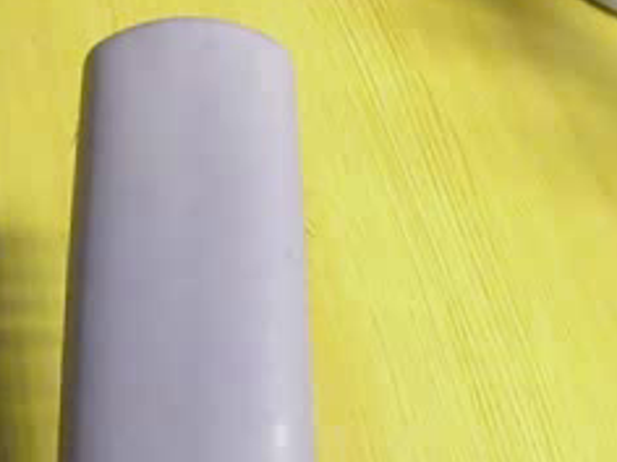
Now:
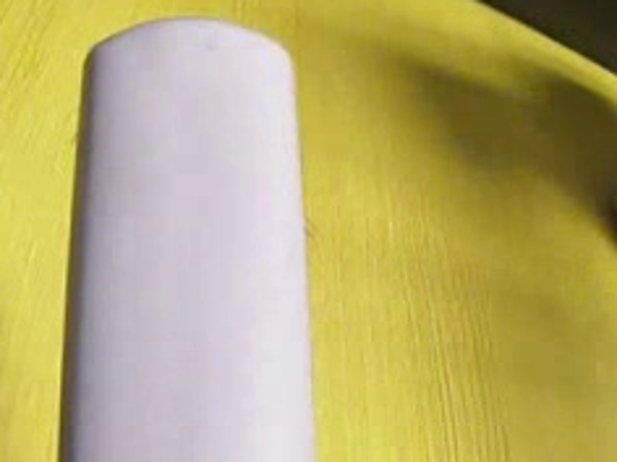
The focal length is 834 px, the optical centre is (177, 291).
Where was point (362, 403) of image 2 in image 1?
hidden
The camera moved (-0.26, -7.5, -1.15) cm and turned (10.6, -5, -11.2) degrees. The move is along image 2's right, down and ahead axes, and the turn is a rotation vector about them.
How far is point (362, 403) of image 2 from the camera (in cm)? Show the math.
Match in image 1: hidden, so can't triangulate
Depth by eye ~ 32.5 cm
